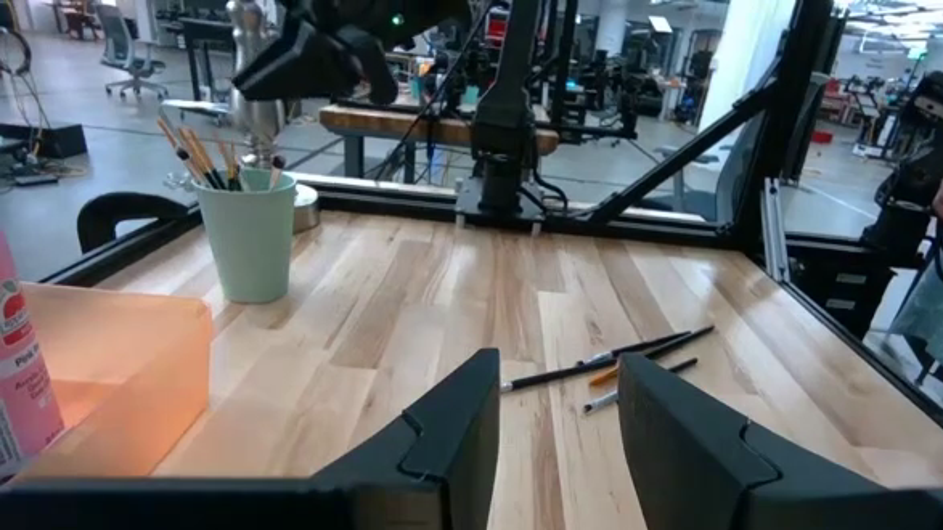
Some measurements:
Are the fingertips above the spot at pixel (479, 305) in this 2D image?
no
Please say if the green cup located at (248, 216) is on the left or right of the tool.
left
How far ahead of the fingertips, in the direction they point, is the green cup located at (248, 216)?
about 33 cm
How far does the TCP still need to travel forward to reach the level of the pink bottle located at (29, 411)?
about 13 cm
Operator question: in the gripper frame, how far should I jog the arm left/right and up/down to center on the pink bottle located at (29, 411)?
26 cm to the left and 9 cm down
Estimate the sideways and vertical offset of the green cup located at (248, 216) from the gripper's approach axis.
24 cm to the left and 3 cm down
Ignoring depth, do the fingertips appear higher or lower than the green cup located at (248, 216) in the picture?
lower
